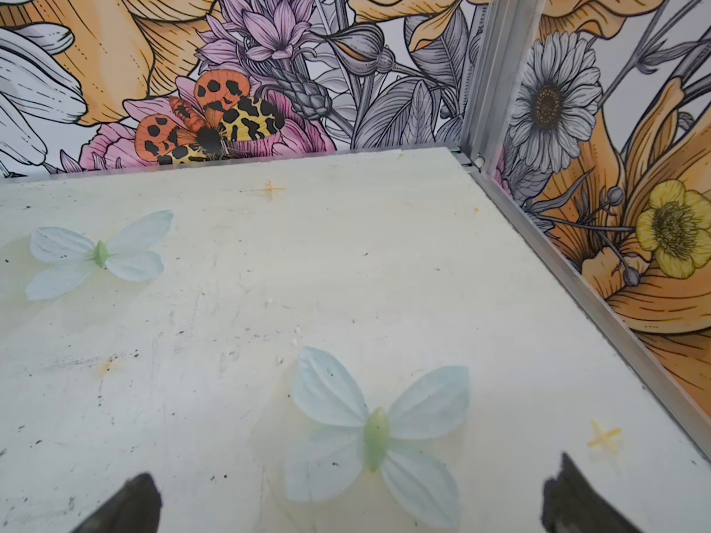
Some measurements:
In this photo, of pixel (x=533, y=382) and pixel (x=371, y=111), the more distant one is pixel (x=371, y=111).
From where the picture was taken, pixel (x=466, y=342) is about 9.9in away.
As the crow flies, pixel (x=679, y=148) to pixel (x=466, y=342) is 7.7in.
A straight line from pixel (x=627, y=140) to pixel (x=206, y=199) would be 13.8in long.
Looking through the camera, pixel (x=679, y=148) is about 10.7in away.
